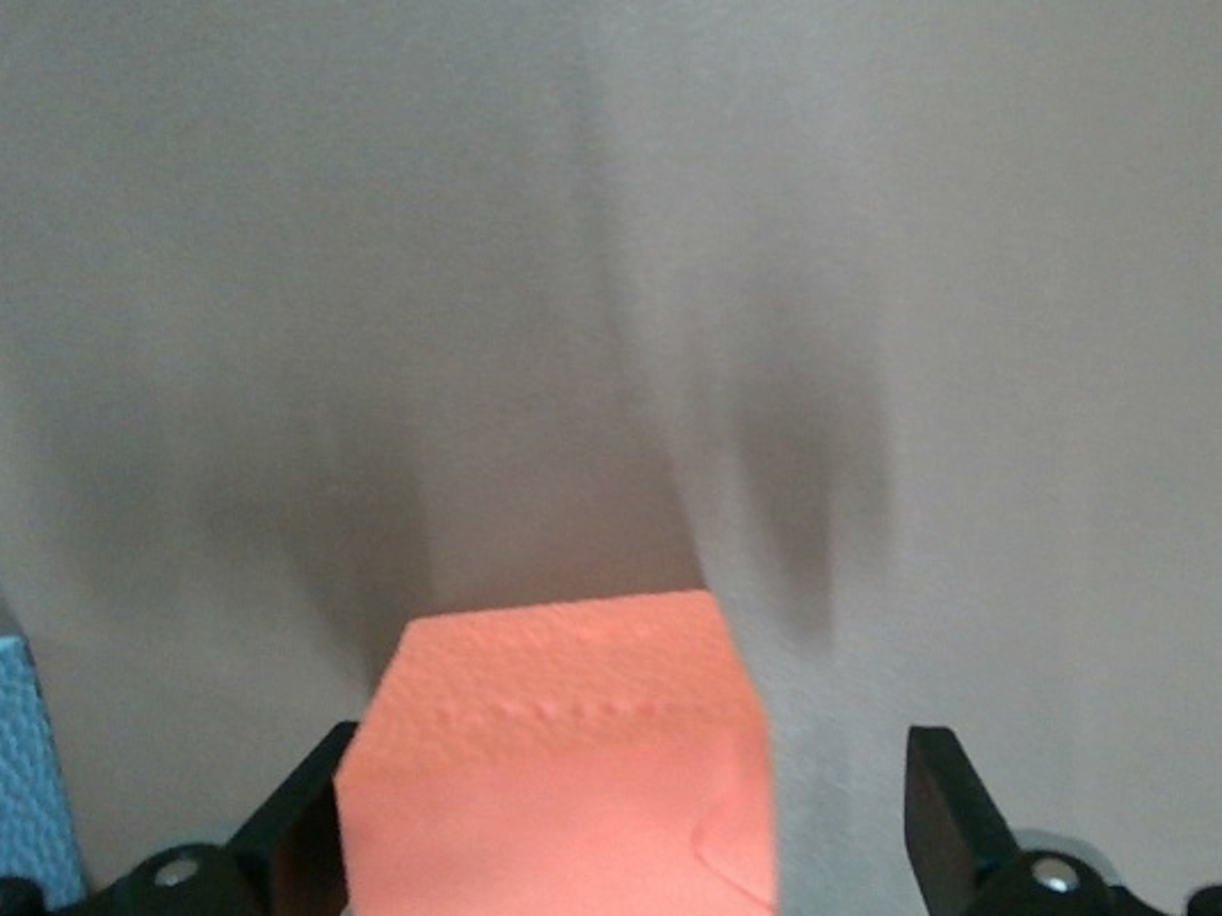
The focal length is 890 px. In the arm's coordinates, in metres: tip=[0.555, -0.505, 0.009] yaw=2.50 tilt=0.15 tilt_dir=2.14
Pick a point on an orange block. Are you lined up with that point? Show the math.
Orange block: pixel (553, 780)
Spot straight below the gripper: (645, 783)
Offset right in the image ≈ -0.015 m
Offset up in the image ≈ 0.025 m
Image right, in the arm's axes = (cos(yaw), sin(yaw)) = (cos(2.50), sin(2.50)) = (-0.801, 0.598)
Image up, in the arm's axes = (-sin(yaw), cos(yaw)) = (-0.598, -0.801)
Move = offset right × image right + offset up × image up = -0.015 × (-0.801, 0.598) + 0.025 × (-0.598, -0.801) = (-0.003, -0.029) m
New position = tip + move = (0.555, -0.505) + (-0.003, -0.029) = (0.552, -0.534) m
Distance to move = √((-0.003)² + (-0.029)²) = 0.029 m
Lined up (within 0.02 m)? 0.029 ≥ 0.02, so no
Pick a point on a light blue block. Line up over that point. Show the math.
Light blue block: pixel (17, 814)
Spot straight below the gripper: (645, 783)
Offset right in the image ≈ -0.113 m
Offset up in the image ≈ -0.001 m
Image right, in the arm's axes = (cos(yaw), sin(yaw)) = (cos(2.50), sin(2.50)) = (-0.801, 0.598)
Image up, in the arm's axes = (-sin(yaw), cos(yaw)) = (-0.598, -0.801)
Move = offset right × image right + offset up × image up = -0.113 × (-0.801, 0.598) + (-0.001) × (-0.598, -0.801) = (0.091, -0.067) m
New position = tip + move = (0.555, -0.505) + (0.091, -0.067) = (0.646, -0.572) m
Distance to move = √(0.091² + (-0.067)²) = 0.113 m
Lined up to begin with (within 0.02 m)? 0.113 ≥ 0.02, so no
